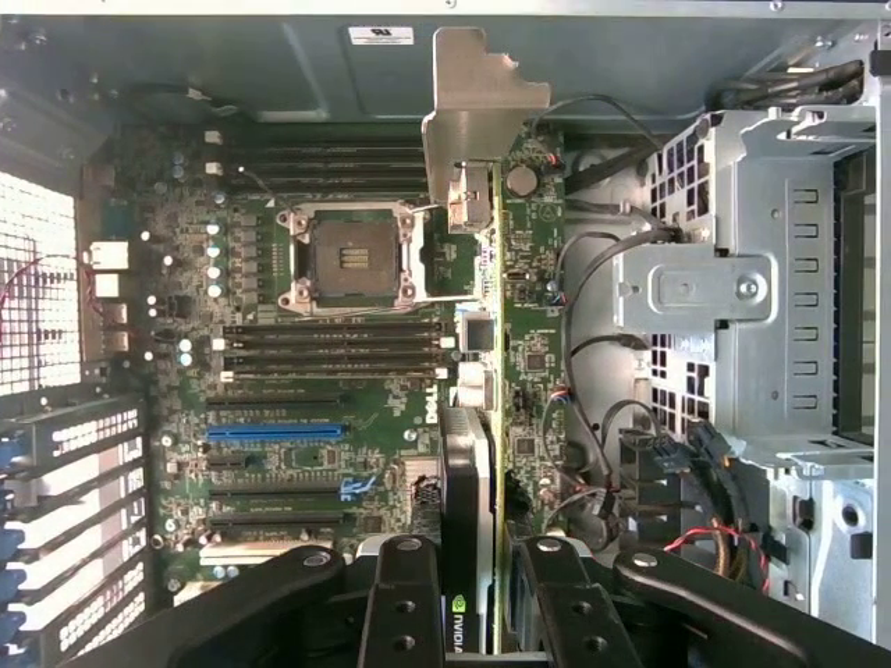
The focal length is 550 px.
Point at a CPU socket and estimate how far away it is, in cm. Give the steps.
Position in the image: (354, 249)
Edge pixels: (292, 259), (420, 257)
Size in the image = sqrt((420 - 292)^2 + (259 - 257)^2) = 128 px
Real size ≈ 8.6 cm
Distance = focal length * real size / size in the image = 550 * 8.6 / 128 = 37.0 cm
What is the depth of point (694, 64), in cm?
29.0
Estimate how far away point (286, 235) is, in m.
0.368
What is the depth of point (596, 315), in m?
0.387
